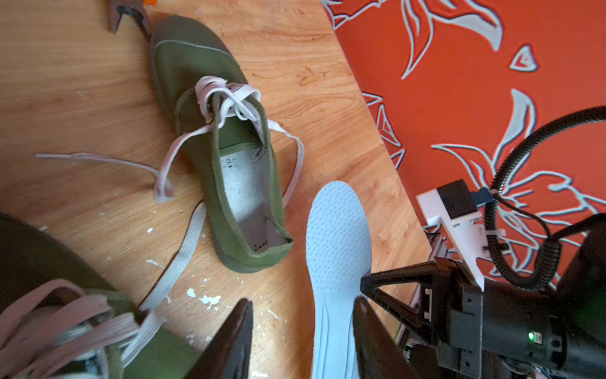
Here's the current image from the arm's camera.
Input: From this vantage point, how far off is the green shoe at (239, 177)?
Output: 0.261 m.
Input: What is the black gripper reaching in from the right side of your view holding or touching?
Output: A pale grey insole.
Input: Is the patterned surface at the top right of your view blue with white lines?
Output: No, the surface with the white line pattern is red-orange, not blue.
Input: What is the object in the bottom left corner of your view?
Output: It is a green shoe with pale laces, only partly in view.
